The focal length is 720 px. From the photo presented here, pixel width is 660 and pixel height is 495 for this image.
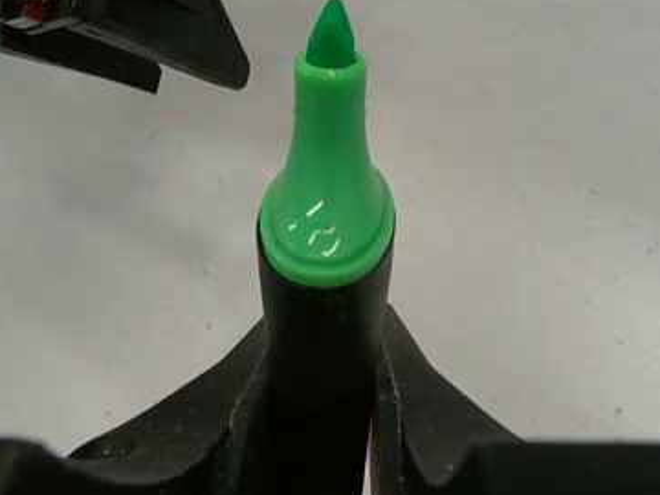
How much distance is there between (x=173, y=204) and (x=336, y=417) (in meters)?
0.335

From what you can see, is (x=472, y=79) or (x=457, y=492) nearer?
(x=457, y=492)

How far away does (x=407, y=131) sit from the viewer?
1.300 ft

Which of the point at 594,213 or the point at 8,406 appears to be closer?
the point at 594,213

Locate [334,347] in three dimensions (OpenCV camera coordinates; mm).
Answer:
(1, 13, 93)

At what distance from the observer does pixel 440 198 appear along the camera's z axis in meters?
0.369

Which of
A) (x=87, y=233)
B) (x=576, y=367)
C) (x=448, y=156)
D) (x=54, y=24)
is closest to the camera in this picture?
(x=54, y=24)

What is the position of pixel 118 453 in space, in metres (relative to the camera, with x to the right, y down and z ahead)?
(-0.021, 0.021, 0.073)

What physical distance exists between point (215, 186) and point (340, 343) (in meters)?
0.337

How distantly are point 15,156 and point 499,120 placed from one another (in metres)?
0.318

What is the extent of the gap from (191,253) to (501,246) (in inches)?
6.64

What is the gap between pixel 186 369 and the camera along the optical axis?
0.367 metres

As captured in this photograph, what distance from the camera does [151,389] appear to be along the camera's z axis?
0.367m

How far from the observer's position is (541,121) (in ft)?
1.221

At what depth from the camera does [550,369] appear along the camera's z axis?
1.017 ft

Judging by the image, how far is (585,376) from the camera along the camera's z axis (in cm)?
30.4

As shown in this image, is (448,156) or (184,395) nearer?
(184,395)

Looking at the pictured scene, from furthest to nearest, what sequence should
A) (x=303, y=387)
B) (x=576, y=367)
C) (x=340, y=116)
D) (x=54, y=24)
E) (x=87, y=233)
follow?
(x=87, y=233) > (x=576, y=367) > (x=54, y=24) > (x=303, y=387) > (x=340, y=116)

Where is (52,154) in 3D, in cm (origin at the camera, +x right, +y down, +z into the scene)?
(-18.1, -6.1, 47.5)

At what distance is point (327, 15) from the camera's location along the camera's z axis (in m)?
0.076

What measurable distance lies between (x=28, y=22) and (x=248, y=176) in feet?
0.539

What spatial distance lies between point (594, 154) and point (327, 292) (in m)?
0.305

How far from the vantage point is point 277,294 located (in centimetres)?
8.9
